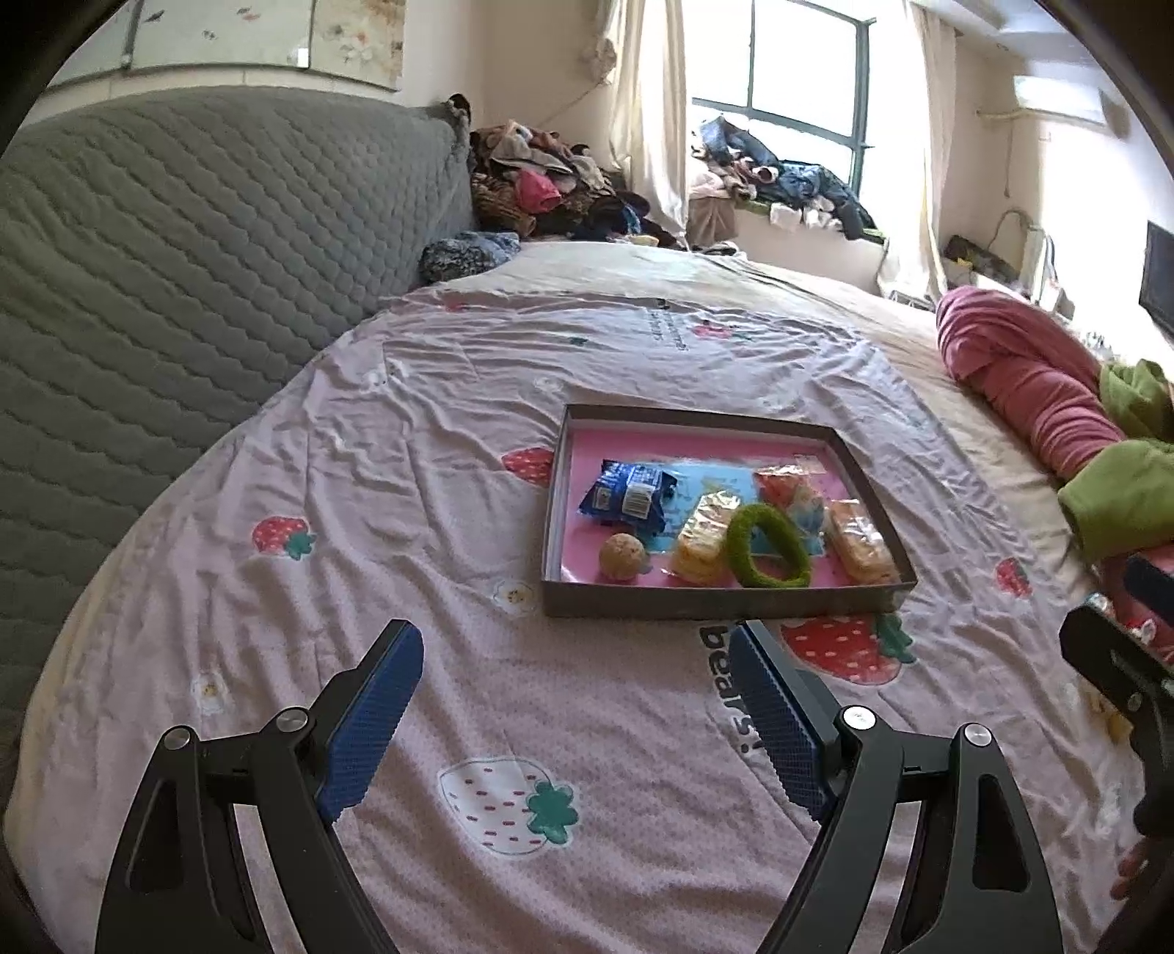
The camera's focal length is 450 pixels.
<question>After the wrist spins the camera 180 degrees about its viewing axis, where does the grey quilted headboard located at (x=238, y=286) appear, left or right?</question>
<answer>right</answer>
<question>Hit the grey quilted headboard located at (x=238, y=286) sideways toward the nearest side edge of the frame. Which way is that, right or left?</question>
<answer>left</answer>
